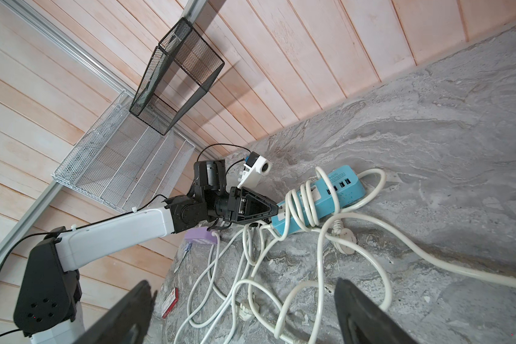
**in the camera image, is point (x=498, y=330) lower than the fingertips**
yes

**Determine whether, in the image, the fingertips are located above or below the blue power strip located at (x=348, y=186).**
below

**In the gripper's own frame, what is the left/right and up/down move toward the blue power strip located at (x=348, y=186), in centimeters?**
16.1 right / 7.2 down

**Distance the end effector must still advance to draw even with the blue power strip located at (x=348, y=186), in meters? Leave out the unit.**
0.224

